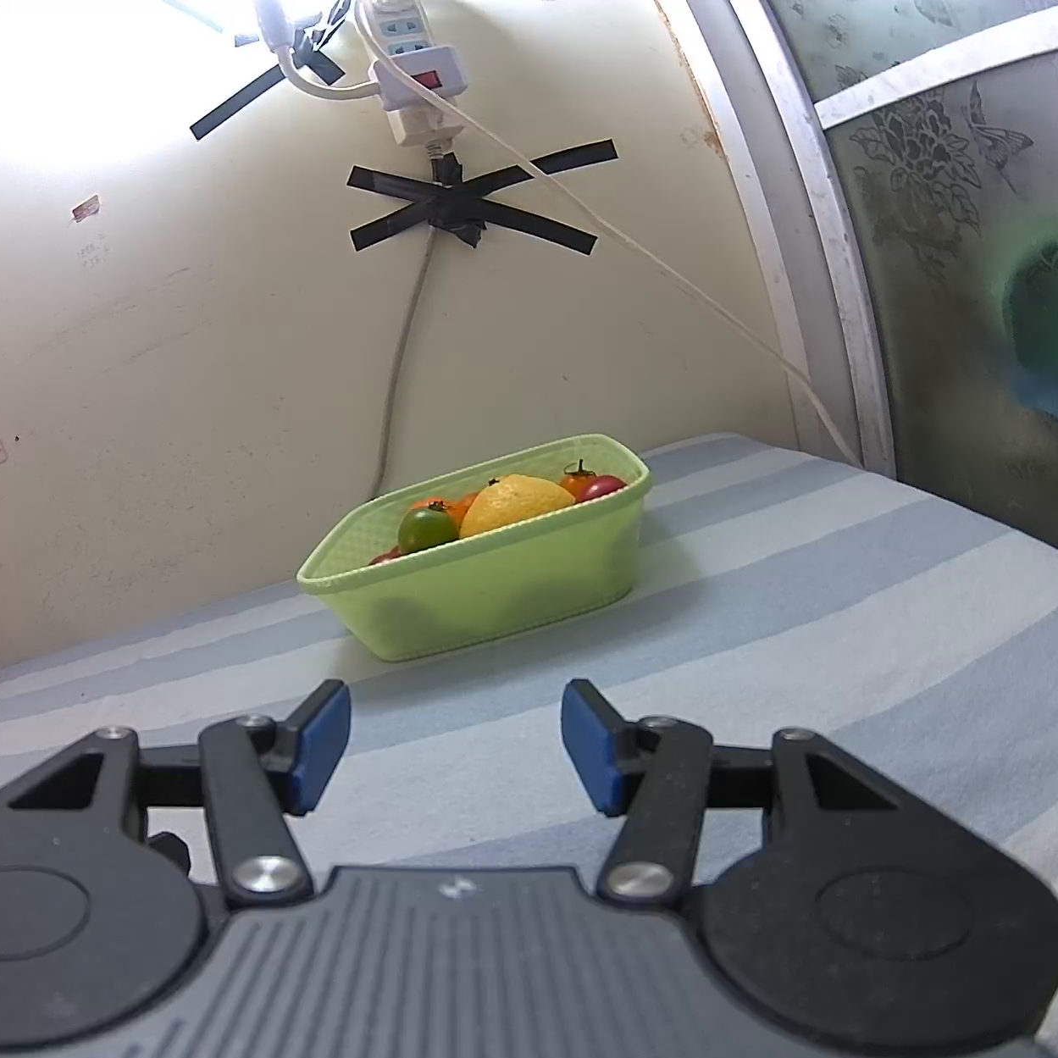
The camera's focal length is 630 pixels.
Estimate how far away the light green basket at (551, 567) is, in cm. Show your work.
Real span ≈ 14.9 cm
Edge pixels: (326, 603), (641, 503)
Span in pixels = √((641 − 326)² + (603 − 503)²) = 330 px
Depth = focal length × real span / span in pixels = 630 × 14.9 / 330 = 28.4 cm
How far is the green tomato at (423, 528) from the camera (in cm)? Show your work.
Real span ≈ 2.8 cm
Edge pixels: (398, 535), (453, 520)
Span in pixels = √((453 − 398)² + (535 − 520)²) = 57 px
Depth = focal length × real span / span in pixels = 630 × 2.8 / 57 = 30.9 cm
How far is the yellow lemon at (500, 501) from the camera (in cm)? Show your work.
Real span ≈ 4.6 cm
Edge pixels: (466, 513), (558, 484)
Span in pixels = √((558 − 466)² + (513 − 484)²) = 96 px
Depth = focal length × real span / span in pixels = 630 × 4.6 / 96 = 30.2 cm
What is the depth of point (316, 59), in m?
0.42
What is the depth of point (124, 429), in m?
0.53
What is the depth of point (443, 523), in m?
0.31
